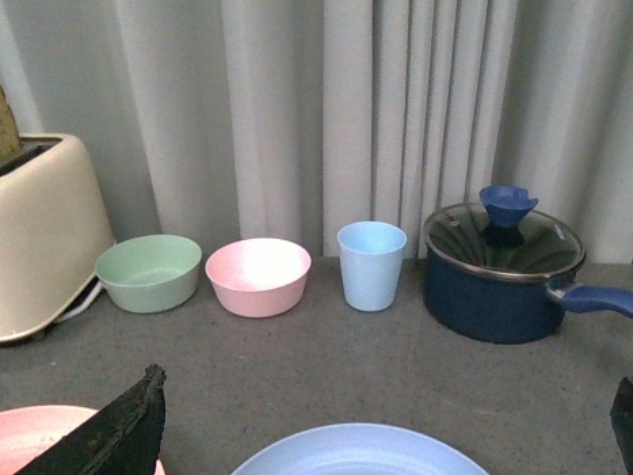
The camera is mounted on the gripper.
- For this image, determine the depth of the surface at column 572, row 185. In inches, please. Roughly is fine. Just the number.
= 26
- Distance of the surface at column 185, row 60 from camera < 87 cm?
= yep
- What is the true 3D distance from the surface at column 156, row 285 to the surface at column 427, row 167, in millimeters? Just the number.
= 335
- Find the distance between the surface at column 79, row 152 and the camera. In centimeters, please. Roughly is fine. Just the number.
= 63
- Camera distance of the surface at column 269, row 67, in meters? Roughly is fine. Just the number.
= 0.60
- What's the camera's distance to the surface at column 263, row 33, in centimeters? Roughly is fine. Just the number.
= 58
